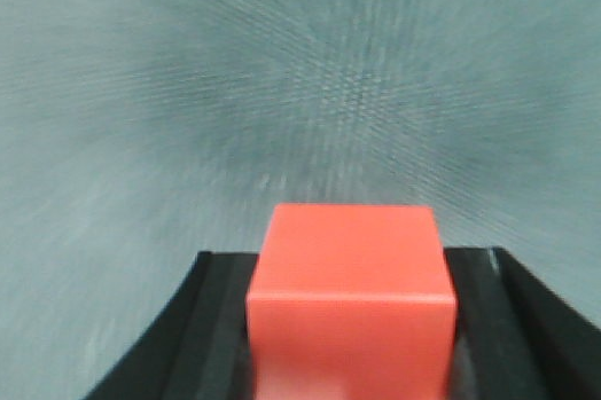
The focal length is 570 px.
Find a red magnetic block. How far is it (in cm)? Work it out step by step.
Pixel: (352, 297)
Edges: (248, 316), (454, 316)
Apparent size = 454 − 248 = 206 px
True size ≈ 3.2 cm
Depth = focal length × true size / apparent size = 570 × 3.2 / 206 = 8.9 cm
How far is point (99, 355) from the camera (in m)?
0.154
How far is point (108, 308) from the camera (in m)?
0.150
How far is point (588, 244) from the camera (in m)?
0.141
